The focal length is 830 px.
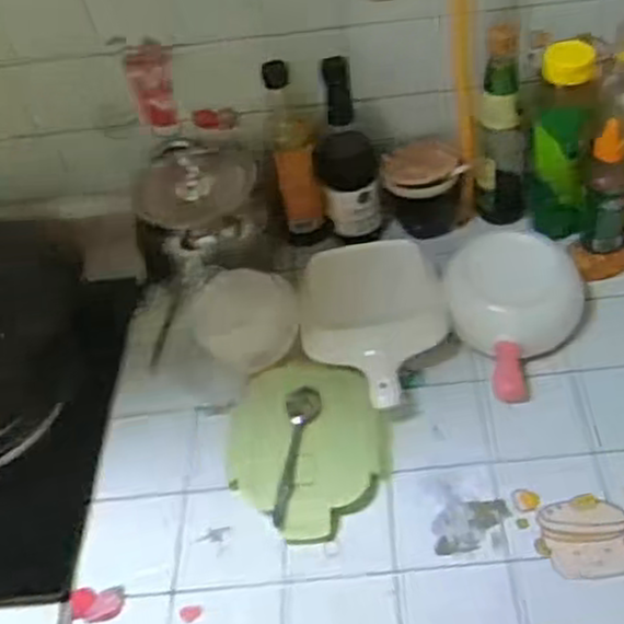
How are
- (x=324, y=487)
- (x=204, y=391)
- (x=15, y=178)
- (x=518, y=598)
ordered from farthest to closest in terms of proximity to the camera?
(x=15, y=178) > (x=204, y=391) > (x=324, y=487) > (x=518, y=598)

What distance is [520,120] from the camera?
0.923 meters

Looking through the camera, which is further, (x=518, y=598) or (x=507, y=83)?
(x=507, y=83)

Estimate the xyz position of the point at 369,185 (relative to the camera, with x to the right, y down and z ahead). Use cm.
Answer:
(6.9, -15.2, 98.2)

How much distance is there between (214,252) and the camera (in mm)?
921

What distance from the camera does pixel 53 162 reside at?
3.447ft

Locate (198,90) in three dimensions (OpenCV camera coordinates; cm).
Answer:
(-13.5, -26.6, 98.4)

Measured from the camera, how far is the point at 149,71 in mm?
969

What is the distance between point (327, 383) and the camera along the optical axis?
867 millimetres

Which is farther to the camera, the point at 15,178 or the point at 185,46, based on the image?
the point at 15,178

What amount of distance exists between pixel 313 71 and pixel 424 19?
0.443 feet

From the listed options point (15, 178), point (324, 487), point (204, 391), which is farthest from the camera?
point (15, 178)

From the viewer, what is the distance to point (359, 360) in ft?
2.893

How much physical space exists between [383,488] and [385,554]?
0.066m

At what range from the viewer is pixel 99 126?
101.3 cm

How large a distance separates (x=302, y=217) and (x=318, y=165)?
6.8cm

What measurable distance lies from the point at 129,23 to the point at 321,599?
64.1 cm

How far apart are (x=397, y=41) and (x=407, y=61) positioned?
2.6 centimetres

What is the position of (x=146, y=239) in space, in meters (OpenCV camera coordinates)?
(-0.189, -0.085, 0.964)

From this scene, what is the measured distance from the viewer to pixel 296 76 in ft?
2.968

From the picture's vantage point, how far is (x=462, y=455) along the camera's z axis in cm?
82.2

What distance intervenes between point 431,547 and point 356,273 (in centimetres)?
29.7

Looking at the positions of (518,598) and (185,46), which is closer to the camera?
(518,598)
